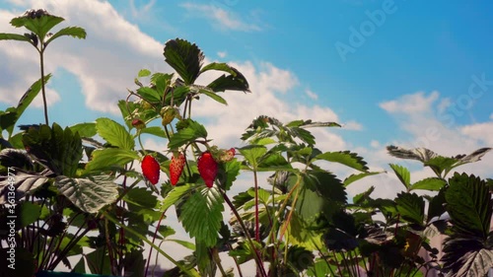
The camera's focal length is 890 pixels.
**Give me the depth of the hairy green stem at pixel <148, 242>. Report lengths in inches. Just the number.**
21.9

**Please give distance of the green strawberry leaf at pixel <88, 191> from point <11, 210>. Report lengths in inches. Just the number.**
3.0

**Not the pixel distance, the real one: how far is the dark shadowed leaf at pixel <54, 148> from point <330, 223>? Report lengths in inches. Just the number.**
7.6

